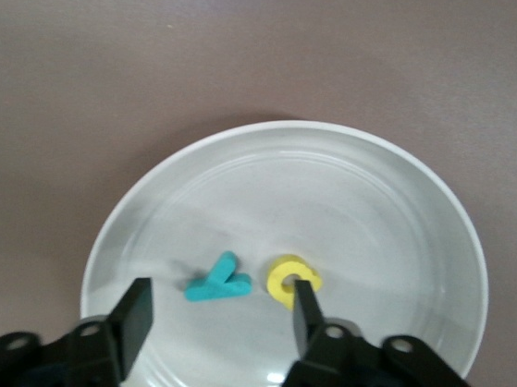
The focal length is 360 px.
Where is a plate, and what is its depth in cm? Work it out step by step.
Location: (321, 192)
Edges: (87, 264), (478, 242)
Apparent size = √((478 - 87)² + (264 - 242)²) = 392 px
True size ≈ 18.3 cm
Distance = focal length · true size / apparent size = 360 · 18.3 / 392 = 16.8 cm
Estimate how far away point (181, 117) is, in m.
0.178
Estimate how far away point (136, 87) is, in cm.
17.4
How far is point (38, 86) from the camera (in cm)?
17.3
